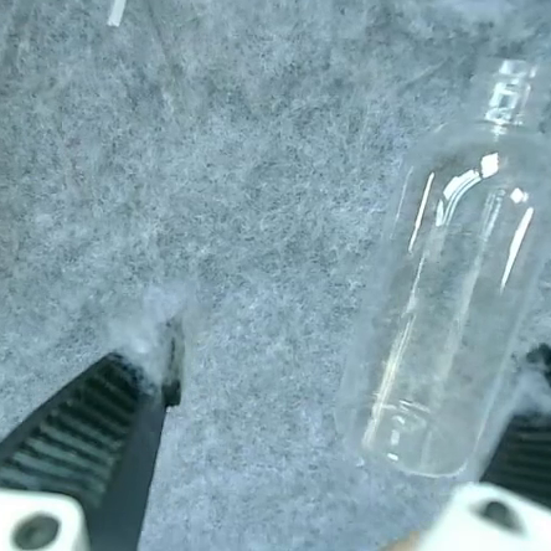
the bottle longest visible dimension (cm) = 13.7
lens-to-bottle distance (cm) = 17.0
the bottle measured width (cm) = 4.8
